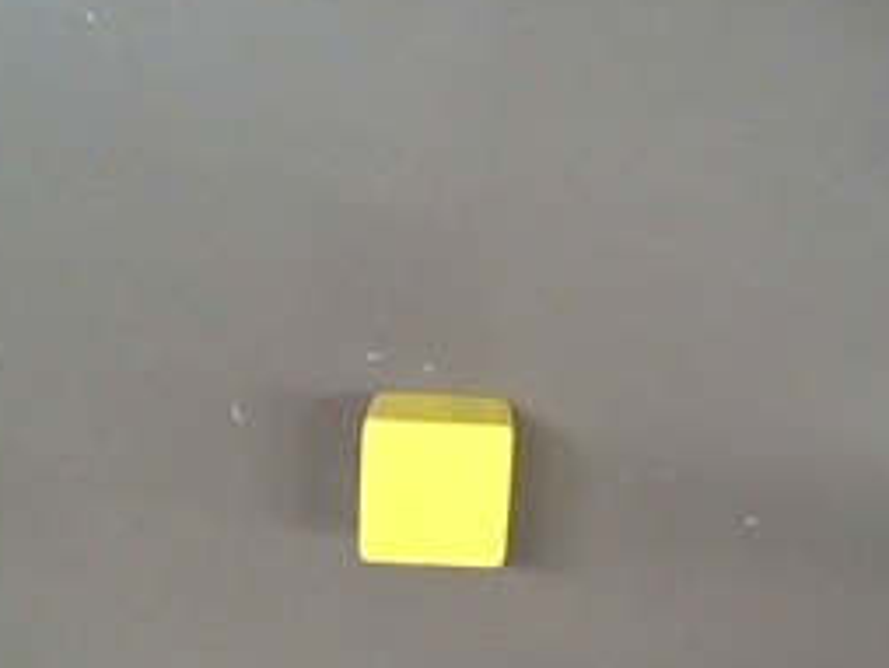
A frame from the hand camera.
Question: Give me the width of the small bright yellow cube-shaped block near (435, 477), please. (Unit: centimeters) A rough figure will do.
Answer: ~5 centimeters

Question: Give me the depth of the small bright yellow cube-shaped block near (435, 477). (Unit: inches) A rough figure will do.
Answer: ~18 inches

